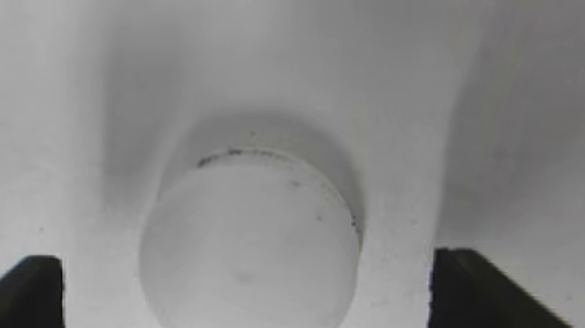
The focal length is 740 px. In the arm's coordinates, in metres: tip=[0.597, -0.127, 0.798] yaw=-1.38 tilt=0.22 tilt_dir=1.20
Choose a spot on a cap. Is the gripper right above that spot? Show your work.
Cap: pixel (249, 258)
Where the gripper would land: (269, 246)
Gap right in the picture ≈ -0.004 m
Gap up in the picture ≈ -0.002 m
Picture right, in the arm's axes = (cos(yaw), sin(yaw)) = (cos(-1.38), sin(-1.38)) = (0.190, -0.982)
Picture up, in the arm's axes = (-sin(yaw), cos(yaw)) = (0.982, 0.190)
Move = gap right * picture right + gap up * picture up = -0.004 * (0.190, -0.982) + (-0.002) * (0.982, 0.190) = (-0.003, 0.004) m
New position = tip + move = (0.597, -0.127) + (-0.003, 0.004) = (0.594, -0.123) m
Length of the move = sqrt((-0.003)^2 + 0.004^2) = 0.005 m
Lined up (within 0.02 m)? 0.005 < 0.02, so yes
